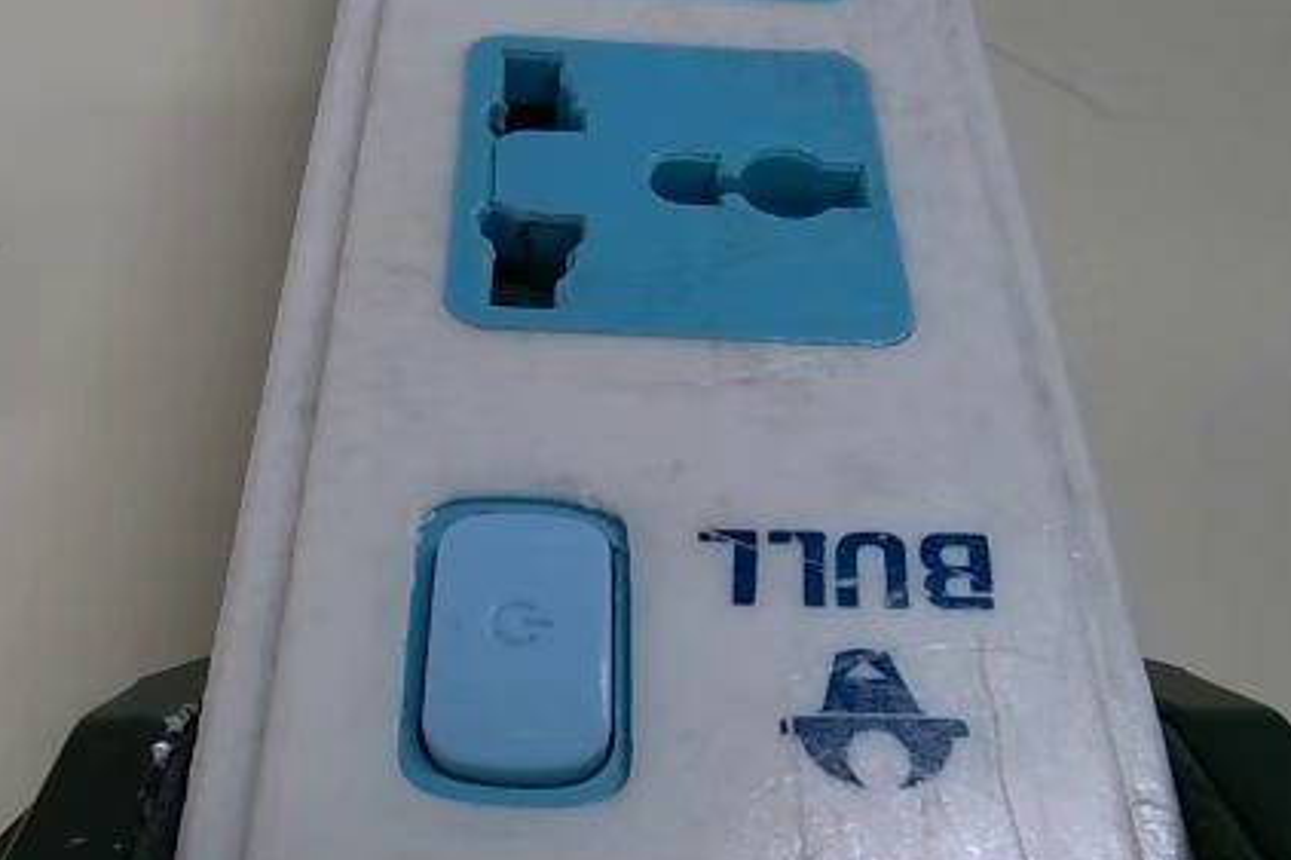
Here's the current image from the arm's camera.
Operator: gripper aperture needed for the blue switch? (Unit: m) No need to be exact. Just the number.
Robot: 0.01
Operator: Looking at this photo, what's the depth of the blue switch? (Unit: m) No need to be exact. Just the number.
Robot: 0.07
